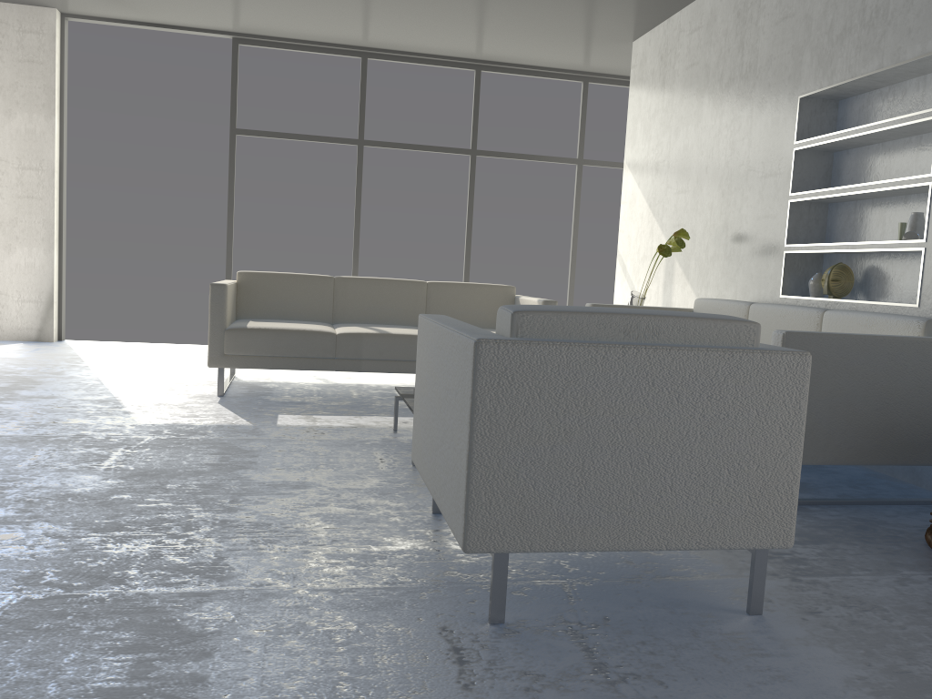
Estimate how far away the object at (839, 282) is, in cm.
379.6
